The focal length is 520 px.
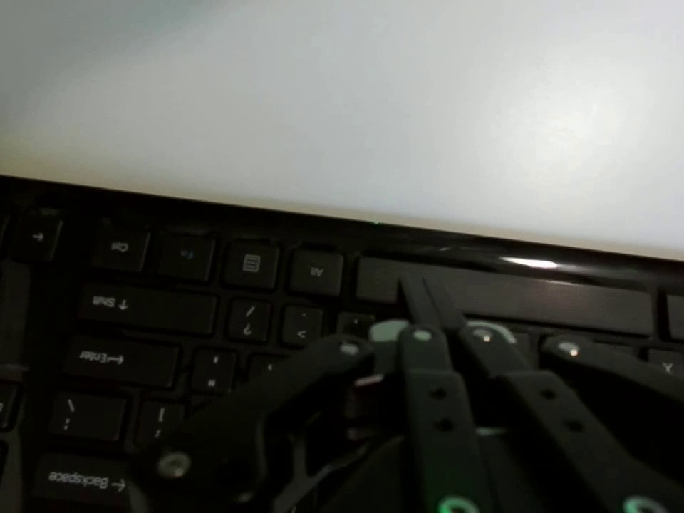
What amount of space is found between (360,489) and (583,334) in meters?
0.140

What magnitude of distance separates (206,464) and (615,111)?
0.229 metres

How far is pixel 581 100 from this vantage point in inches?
9.27

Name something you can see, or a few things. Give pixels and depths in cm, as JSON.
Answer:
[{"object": "space bar", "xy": [547, 298], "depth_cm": 19.6}]

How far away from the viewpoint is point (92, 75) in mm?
219

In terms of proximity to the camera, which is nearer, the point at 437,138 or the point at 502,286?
the point at 502,286

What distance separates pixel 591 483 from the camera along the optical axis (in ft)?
0.245

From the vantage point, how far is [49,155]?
0.689 feet

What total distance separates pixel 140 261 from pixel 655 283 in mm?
194

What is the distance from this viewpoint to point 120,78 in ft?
0.722

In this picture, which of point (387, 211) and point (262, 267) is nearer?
point (262, 267)

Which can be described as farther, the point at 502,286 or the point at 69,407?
the point at 502,286

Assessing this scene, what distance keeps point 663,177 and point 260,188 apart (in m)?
0.172

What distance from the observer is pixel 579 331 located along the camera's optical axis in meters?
0.195

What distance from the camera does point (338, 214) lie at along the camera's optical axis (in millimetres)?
215

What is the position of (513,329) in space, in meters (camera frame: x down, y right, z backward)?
(0.027, 0.062, -0.193)

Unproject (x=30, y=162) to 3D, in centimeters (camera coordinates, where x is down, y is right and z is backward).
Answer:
(-3.8, -12.7, -20.9)

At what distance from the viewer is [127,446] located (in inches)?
6.70
